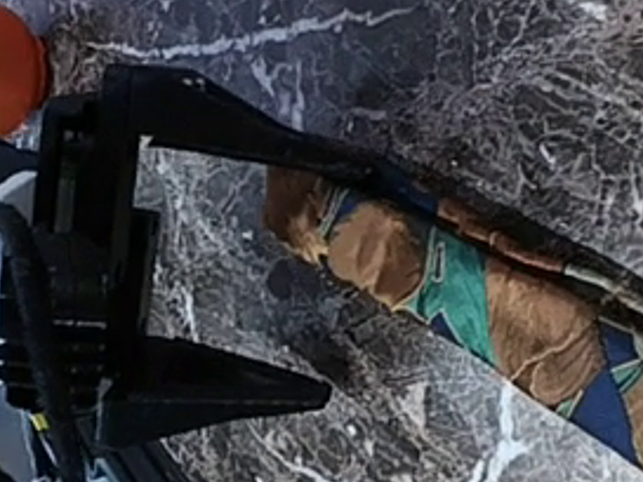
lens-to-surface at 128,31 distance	0.422 metres.
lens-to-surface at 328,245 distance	0.262 metres.
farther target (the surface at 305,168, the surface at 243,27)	The surface at 243,27.
